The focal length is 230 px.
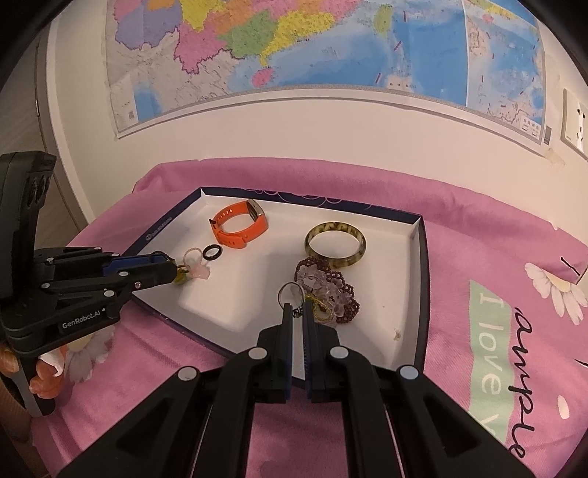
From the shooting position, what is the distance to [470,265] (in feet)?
0.614

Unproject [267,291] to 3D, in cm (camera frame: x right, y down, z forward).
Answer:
(-2.5, 3.3, 19.8)

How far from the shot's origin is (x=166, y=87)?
30.0 cm

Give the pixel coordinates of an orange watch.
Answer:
[239, 228]

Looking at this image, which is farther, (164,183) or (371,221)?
(164,183)

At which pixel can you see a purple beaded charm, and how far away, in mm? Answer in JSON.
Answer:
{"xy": [326, 290], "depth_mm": 178}

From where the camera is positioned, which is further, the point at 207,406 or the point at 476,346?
the point at 476,346

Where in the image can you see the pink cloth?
(495,257)

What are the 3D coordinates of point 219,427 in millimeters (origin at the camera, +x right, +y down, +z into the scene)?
(-20, 45, 43)

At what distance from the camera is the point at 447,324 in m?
0.154

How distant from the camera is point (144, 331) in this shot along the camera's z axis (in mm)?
170

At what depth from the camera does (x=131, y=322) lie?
0.581 ft

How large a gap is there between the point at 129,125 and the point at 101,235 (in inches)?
12.73

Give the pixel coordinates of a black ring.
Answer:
(206, 253)

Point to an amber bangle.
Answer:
(341,263)

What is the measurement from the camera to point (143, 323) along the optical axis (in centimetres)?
17.7

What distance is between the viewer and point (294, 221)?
26.4cm

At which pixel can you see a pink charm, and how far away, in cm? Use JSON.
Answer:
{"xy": [200, 270], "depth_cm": 21.4}

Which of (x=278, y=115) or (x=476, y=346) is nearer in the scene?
(x=476, y=346)

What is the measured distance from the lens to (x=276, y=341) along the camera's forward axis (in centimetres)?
8.8

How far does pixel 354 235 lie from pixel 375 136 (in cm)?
14.7

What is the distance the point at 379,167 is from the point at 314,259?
0.181 m

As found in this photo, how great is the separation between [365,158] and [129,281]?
30.9cm
